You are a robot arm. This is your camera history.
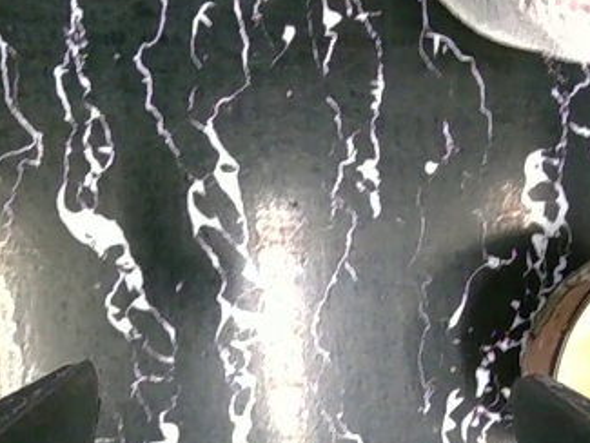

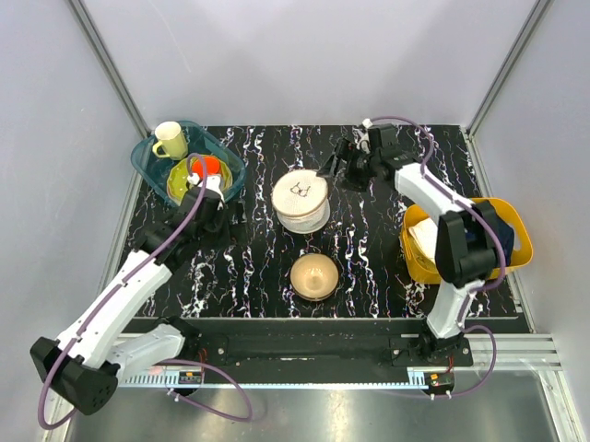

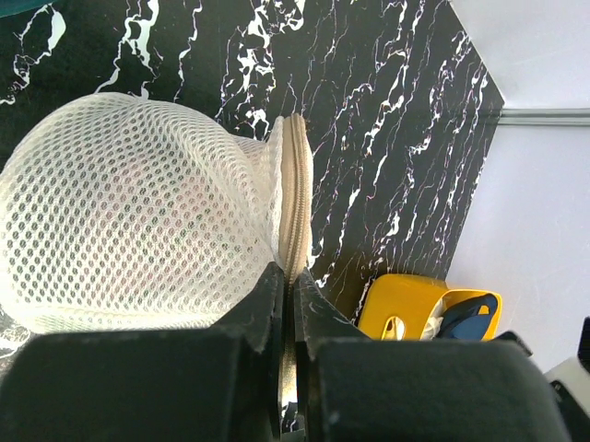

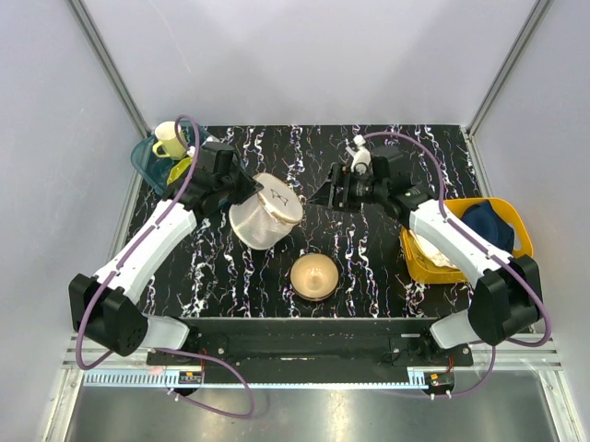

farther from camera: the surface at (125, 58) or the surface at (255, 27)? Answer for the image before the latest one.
The surface at (255, 27) is further away.
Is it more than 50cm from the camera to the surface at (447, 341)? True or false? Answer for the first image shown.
False.
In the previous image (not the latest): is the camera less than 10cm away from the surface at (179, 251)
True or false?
False.
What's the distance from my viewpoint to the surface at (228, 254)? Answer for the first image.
Its depth is about 32.3cm.
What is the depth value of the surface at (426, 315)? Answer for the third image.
I'd estimate 48.2cm.
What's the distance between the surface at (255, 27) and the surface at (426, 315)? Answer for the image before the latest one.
About 40.4cm, straight-line.
